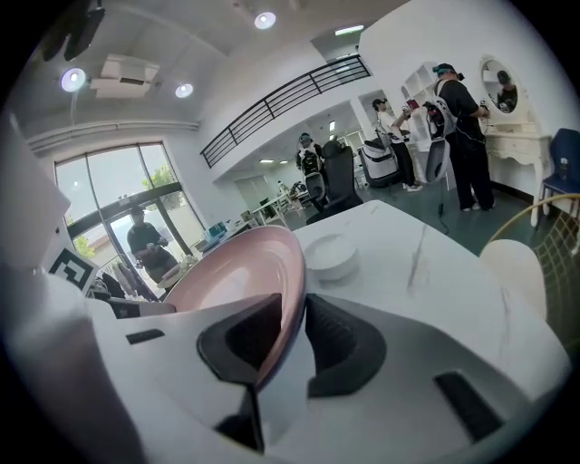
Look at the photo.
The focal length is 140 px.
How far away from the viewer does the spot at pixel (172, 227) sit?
Its depth is about 3178 millimeters.
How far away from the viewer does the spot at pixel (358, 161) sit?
Its depth is about 3664 millimeters.
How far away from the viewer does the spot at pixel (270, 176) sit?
Its depth is about 6477 millimeters.
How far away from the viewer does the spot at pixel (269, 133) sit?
Its depth is about 3423 millimeters.
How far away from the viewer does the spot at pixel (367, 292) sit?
Its depth is about 166 millimeters.
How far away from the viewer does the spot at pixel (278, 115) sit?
Its depth is about 3136 millimeters.
